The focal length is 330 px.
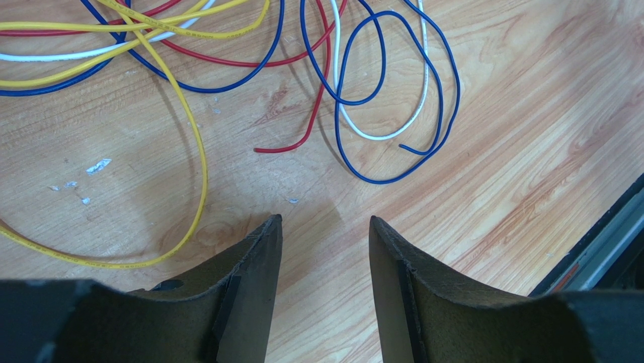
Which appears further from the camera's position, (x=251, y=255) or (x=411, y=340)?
(x=251, y=255)

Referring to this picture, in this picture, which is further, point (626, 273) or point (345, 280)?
point (626, 273)

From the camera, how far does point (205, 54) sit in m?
0.136

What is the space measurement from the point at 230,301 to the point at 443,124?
16.7 centimetres

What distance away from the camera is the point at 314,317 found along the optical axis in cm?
16.6

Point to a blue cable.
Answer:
(436, 114)

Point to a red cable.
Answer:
(310, 128)

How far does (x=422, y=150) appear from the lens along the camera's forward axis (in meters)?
0.190

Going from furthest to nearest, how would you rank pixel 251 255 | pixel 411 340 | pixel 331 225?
pixel 331 225, pixel 251 255, pixel 411 340

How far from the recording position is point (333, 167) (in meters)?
0.166

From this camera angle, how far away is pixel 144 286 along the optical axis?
131 mm

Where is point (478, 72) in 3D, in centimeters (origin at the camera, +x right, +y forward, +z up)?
(9.6, 20.6, 7.1)

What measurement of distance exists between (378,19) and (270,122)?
3.22 inches

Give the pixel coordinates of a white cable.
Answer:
(392, 135)

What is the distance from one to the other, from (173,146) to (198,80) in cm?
2.9

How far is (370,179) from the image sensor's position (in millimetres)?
176

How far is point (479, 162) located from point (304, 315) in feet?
0.476

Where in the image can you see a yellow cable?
(203, 163)

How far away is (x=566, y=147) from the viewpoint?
0.254 meters

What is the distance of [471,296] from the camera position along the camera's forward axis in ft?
0.210

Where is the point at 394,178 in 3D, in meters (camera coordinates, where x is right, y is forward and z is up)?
(0.038, 0.181, 0.003)
